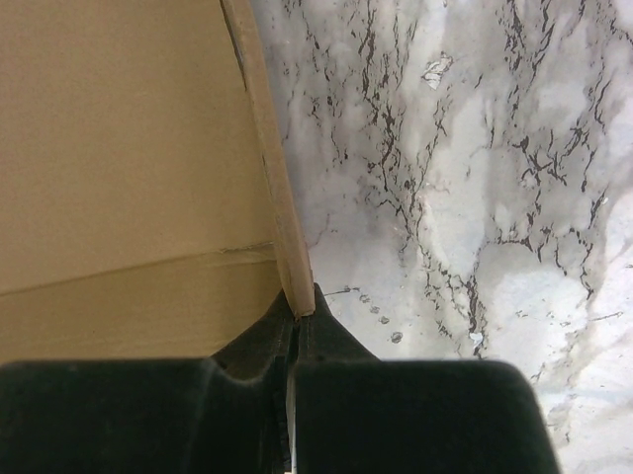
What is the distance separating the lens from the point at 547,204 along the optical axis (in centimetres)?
15.3

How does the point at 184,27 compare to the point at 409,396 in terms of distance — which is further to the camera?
the point at 184,27

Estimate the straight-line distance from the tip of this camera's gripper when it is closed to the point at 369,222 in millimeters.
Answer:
42

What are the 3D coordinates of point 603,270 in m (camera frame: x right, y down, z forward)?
(0.121, 0.013, 0.163)

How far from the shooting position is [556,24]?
0.126m

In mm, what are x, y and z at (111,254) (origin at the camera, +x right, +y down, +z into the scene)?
(-96, 7, 177)

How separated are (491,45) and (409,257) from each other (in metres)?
0.087

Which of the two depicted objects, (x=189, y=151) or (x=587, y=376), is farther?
(x=587, y=376)

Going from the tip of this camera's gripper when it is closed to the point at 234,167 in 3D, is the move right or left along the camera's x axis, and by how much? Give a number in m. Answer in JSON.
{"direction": "left", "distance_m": 0.029}

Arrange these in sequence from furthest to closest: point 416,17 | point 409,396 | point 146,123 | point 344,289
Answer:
1. point 344,289
2. point 146,123
3. point 416,17
4. point 409,396

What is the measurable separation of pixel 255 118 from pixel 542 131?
0.352 feet

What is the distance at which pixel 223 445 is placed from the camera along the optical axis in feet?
0.139

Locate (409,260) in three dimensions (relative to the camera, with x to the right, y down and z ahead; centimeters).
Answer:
(4.0, 0.9, 17.2)

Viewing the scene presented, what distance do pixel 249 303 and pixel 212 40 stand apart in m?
0.101

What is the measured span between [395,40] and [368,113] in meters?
0.026

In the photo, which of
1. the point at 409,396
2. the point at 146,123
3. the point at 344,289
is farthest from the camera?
the point at 344,289

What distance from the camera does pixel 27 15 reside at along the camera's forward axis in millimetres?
142

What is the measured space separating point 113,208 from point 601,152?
198mm

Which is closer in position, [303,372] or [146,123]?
[303,372]

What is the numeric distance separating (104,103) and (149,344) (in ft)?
0.323

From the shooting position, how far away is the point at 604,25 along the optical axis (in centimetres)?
12.4

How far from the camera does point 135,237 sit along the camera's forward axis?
0.567ft

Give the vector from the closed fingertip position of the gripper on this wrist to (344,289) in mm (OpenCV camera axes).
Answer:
(18, 4, 35)

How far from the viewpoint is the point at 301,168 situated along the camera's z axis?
160 mm

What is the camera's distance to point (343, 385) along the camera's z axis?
0.031 meters

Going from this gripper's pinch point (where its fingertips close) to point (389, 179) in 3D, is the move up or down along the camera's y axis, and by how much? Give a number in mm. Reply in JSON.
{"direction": "up", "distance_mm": 44}

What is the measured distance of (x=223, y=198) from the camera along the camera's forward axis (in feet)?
0.537
